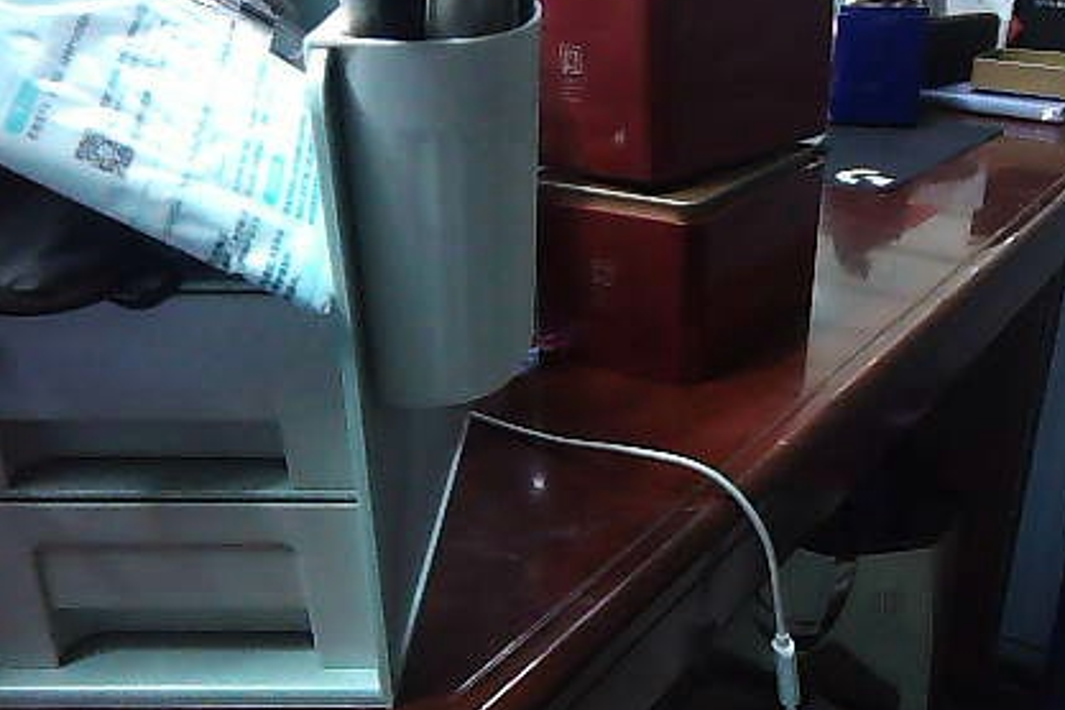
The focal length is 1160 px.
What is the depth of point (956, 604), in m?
1.510
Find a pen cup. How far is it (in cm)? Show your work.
Position in the image: (435, 185)
Opposite edges: (424, 42), (442, 407)
Apparent span = √((442 − 424)² + (407 − 42)²) = 365 px
True span ≈ 9.7 cm
Distance = focal length × true span ÷ apparent span = 1160 × 9.7 ÷ 365 = 30.8 cm
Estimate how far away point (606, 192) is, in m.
0.549
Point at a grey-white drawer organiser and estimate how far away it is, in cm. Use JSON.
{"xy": [180, 494], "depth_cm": 32.8}
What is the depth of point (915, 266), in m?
0.744
